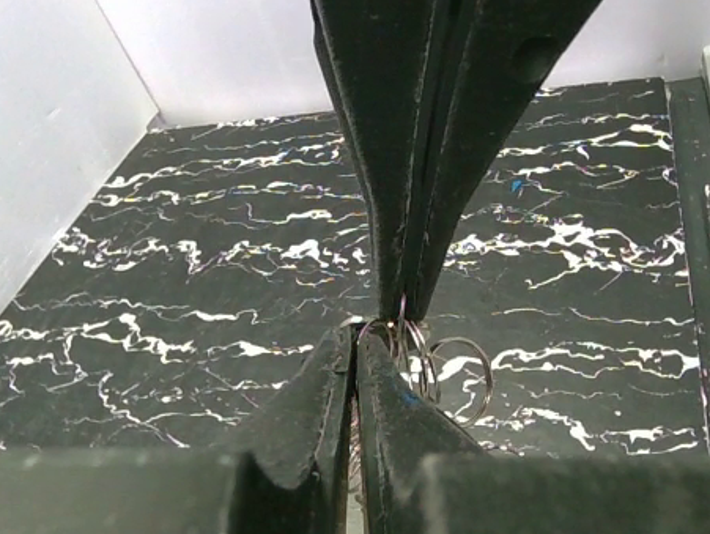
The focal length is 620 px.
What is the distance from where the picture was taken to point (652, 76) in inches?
27.48

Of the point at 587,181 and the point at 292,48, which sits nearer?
the point at 587,181

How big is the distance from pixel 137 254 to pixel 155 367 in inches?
7.31

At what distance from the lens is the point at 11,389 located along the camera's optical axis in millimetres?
606

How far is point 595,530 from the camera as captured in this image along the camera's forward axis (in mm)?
31

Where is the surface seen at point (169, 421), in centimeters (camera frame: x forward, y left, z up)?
(52.2, 15.7, -13.1)

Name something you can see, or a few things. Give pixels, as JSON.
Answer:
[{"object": "keyring", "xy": [487, 377]}]

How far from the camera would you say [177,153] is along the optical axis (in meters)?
0.854

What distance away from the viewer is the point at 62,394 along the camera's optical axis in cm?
58.1

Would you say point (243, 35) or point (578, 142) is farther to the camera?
point (243, 35)

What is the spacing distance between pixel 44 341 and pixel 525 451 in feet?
1.638

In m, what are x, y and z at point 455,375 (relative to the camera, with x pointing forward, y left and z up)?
(0.474, -0.078, -0.084)

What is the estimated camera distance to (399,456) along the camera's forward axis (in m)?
0.075

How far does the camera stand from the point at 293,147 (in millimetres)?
777

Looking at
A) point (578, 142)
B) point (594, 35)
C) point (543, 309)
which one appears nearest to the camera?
point (543, 309)

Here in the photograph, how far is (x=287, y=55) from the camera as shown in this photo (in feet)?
2.681

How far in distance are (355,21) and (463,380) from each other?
40.4 centimetres

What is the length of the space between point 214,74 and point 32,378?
48.1cm
